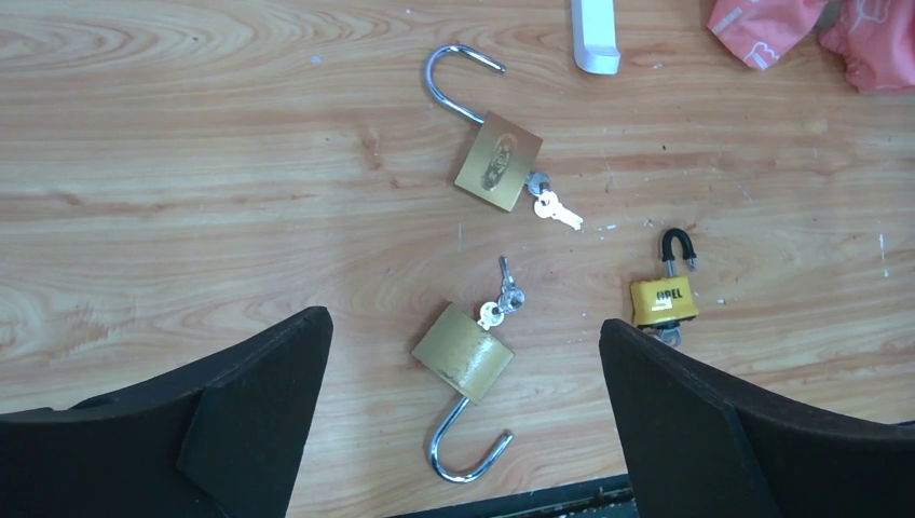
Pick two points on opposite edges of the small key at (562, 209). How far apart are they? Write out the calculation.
Actual size ~ 3.9 cm
Edge pixels: (536, 200), (579, 216)
Size in the image = sqrt((579 - 536)**2 + (216 - 200)**2) = 46 px
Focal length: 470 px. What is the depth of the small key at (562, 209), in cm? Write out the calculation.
Depth = focal length * actual size / size in the image = 470 * 3.9 / 46 = 39.8 cm
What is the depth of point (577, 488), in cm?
39.1
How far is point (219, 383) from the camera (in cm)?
8.4
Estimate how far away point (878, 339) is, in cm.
45.0
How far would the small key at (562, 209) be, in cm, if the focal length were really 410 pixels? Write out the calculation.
Depth = focal length * actual size / size in the image = 410 * 3.9 / 46 = 34.8 cm
